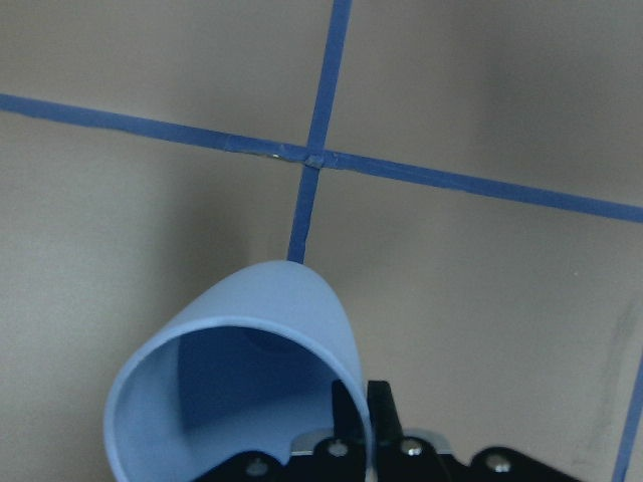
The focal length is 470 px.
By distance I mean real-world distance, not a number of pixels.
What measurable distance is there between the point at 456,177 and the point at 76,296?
0.229 metres

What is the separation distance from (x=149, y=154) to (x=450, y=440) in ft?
0.828

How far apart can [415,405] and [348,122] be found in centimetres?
17.8

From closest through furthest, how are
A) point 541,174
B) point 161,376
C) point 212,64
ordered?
1. point 161,376
2. point 212,64
3. point 541,174

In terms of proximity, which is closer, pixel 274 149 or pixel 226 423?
pixel 226 423

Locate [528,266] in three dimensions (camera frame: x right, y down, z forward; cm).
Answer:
(12.7, 1.5, 28.9)

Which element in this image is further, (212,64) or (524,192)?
(524,192)

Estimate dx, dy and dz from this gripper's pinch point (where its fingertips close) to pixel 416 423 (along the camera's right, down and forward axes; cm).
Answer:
(4.6, 5.6, 13.3)

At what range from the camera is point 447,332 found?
0.947ft

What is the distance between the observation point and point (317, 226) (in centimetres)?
27.2

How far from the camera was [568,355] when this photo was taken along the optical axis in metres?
0.300

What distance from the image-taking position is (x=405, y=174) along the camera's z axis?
274mm

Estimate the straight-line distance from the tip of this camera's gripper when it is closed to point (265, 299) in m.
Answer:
0.050

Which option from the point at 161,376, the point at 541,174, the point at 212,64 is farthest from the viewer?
the point at 541,174

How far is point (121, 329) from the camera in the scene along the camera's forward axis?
267 millimetres

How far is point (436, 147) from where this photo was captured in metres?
0.274

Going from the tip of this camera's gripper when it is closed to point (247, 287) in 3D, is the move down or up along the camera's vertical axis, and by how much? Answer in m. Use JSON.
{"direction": "up", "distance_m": 0.041}

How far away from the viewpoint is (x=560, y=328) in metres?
0.297

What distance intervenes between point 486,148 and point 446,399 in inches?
6.19

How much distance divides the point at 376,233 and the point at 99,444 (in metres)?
0.205

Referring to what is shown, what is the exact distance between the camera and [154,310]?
0.878ft

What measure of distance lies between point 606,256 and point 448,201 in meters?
0.110

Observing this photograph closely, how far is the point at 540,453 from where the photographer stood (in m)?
0.306

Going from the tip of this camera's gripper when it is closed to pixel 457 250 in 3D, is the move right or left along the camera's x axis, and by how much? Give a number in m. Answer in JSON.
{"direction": "right", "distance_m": 0.069}

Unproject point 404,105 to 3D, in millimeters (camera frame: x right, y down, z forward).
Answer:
(46, -79, 269)

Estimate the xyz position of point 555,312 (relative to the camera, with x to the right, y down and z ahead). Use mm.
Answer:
(146, 44, 295)
